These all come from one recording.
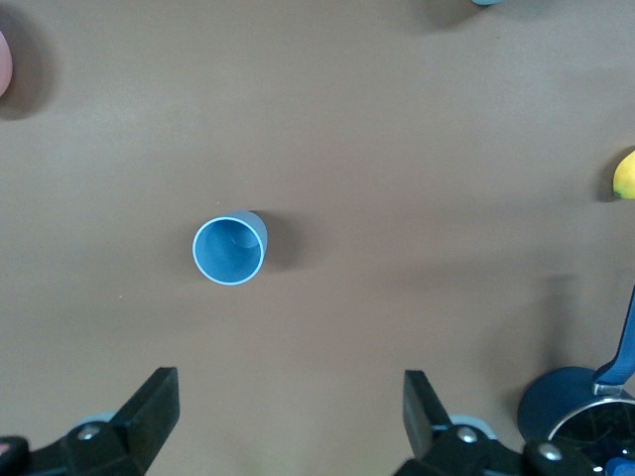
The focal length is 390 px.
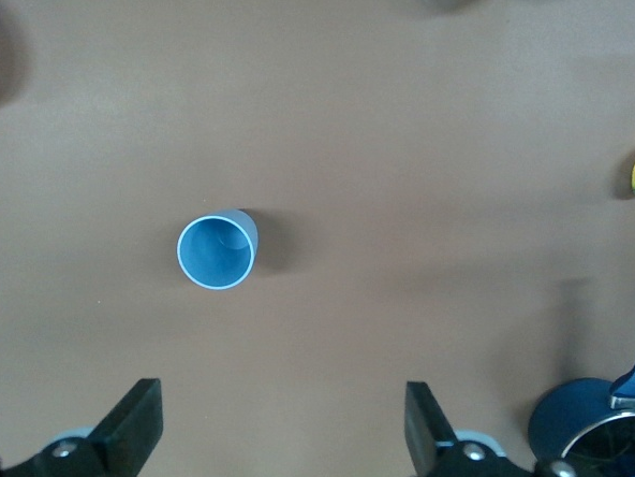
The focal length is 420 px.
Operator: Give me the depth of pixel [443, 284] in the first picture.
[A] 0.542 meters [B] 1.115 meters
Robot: [A] 0.542 meters
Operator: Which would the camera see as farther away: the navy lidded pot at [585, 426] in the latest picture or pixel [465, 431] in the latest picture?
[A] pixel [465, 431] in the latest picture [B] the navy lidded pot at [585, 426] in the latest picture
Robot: [A] pixel [465, 431] in the latest picture
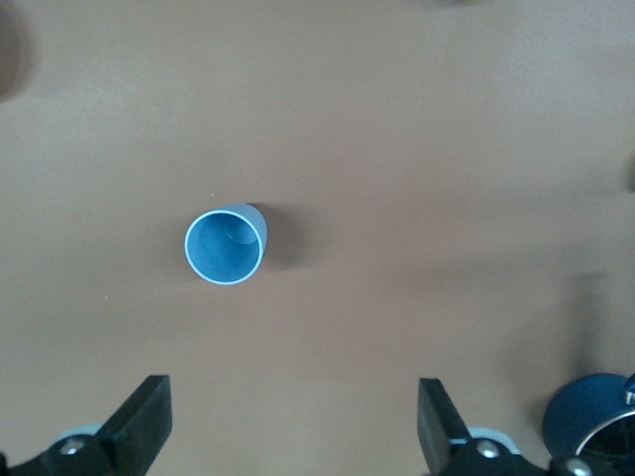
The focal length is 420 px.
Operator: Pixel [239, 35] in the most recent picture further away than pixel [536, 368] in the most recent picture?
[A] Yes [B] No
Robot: [B] No
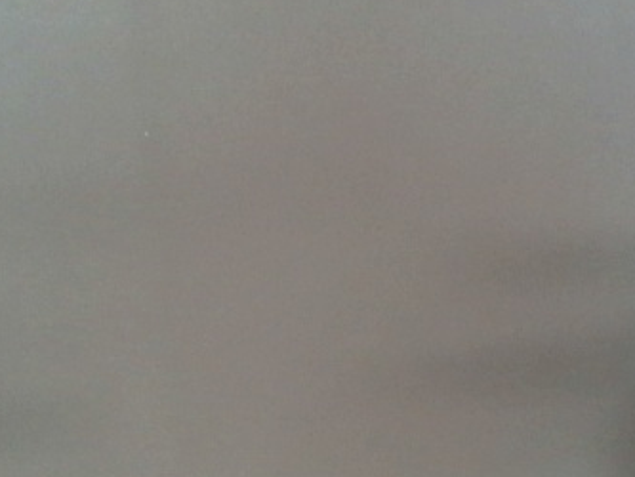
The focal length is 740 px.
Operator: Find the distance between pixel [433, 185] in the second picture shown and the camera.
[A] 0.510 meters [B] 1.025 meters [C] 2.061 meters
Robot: [A] 0.510 meters
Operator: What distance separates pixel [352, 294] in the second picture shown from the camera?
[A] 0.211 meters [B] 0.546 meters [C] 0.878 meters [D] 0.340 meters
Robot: [B] 0.546 meters
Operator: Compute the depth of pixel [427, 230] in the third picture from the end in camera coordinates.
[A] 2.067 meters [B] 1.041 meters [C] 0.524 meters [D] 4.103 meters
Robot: [C] 0.524 meters
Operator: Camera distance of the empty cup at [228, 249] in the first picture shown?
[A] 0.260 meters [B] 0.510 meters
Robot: [B] 0.510 meters
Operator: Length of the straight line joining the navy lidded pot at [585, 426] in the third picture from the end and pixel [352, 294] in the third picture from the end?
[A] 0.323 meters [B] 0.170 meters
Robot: [A] 0.323 meters
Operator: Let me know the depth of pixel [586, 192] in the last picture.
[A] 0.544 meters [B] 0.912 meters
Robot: [A] 0.544 meters
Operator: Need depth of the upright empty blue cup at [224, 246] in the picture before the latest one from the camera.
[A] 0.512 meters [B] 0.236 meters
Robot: [A] 0.512 meters
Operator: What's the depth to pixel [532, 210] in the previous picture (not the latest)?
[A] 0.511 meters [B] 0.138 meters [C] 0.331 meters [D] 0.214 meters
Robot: [A] 0.511 meters
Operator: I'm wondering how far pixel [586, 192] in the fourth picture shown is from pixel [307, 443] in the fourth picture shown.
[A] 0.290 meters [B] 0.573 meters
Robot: [A] 0.290 meters
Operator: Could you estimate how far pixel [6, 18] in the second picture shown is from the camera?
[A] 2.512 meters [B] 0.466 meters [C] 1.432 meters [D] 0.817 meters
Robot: [B] 0.466 meters
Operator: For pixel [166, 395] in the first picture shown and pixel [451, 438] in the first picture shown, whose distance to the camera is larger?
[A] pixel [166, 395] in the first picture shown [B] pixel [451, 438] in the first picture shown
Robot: [A] pixel [166, 395] in the first picture shown
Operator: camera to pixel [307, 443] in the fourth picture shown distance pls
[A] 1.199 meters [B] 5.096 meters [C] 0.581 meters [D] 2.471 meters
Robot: [C] 0.581 meters
